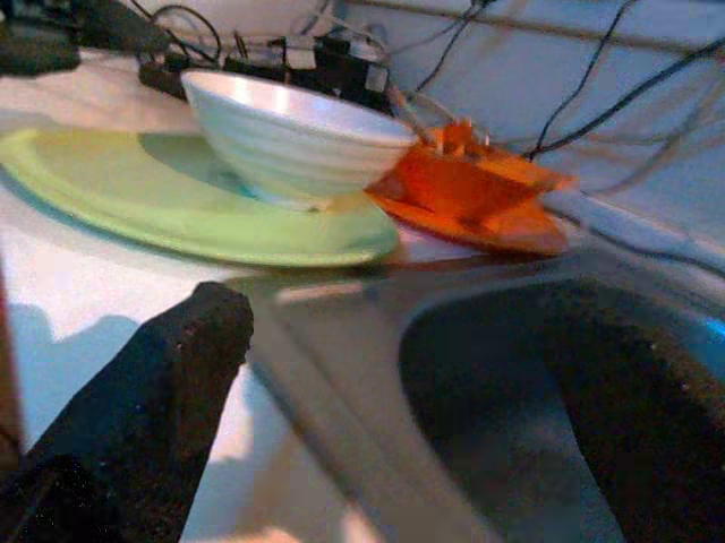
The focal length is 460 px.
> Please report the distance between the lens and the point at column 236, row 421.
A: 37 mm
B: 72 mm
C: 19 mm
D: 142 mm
D
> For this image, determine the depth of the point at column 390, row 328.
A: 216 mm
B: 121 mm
A
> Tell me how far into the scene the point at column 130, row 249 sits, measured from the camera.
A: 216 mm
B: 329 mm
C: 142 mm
A
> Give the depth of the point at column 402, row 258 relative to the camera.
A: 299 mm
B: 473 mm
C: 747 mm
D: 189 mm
A
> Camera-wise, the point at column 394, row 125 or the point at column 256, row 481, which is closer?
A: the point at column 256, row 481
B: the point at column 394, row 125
A
